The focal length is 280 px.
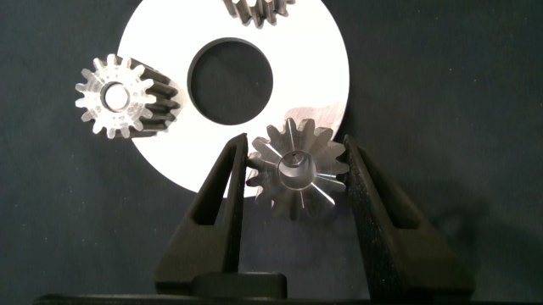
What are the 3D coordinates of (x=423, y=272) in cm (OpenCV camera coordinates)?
(3.7, 2.9, 6.6)

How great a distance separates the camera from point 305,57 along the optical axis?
160 mm

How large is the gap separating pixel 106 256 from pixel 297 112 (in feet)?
0.511

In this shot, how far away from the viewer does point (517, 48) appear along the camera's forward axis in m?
0.163

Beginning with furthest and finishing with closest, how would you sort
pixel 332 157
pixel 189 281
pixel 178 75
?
pixel 178 75 > pixel 332 157 > pixel 189 281

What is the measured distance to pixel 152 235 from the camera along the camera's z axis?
0.178 metres

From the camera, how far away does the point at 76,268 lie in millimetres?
182

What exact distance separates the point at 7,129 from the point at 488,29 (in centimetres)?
30.4

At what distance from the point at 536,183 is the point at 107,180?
269mm

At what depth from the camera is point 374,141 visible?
0.169 metres

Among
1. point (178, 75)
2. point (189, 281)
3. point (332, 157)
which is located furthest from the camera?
point (178, 75)

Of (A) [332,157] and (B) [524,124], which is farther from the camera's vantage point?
(B) [524,124]

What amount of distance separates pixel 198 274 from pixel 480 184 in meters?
0.181

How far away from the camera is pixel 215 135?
16.6 cm

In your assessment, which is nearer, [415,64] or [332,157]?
[332,157]

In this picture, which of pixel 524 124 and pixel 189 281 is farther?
pixel 524 124

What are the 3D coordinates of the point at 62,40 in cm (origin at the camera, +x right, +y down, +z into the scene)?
(-12.9, -6.9, 16.8)

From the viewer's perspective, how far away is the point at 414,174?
171 millimetres

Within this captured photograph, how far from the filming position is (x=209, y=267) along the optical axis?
0.067 meters

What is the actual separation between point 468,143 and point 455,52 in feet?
0.185

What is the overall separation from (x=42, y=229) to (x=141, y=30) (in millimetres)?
145

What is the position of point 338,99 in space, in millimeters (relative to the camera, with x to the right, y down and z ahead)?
(40, -31, 162)

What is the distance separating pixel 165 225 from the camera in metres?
0.177
